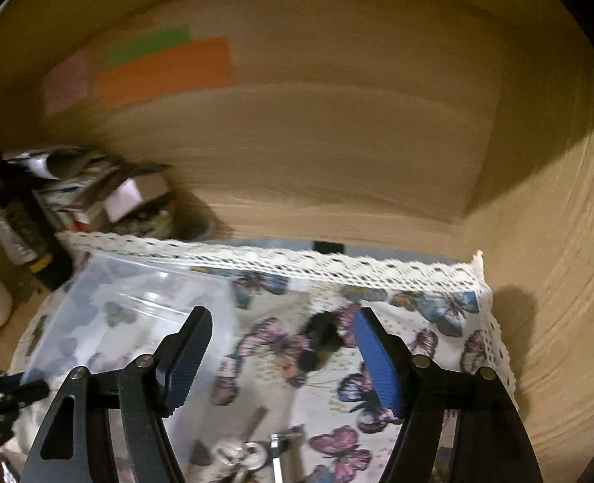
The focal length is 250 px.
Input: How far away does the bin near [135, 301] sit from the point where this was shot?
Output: 239 mm
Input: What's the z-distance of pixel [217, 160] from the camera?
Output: 296 mm
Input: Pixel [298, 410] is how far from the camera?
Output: 173 mm
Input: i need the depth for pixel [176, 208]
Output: 324 mm
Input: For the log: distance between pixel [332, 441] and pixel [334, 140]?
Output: 298 mm
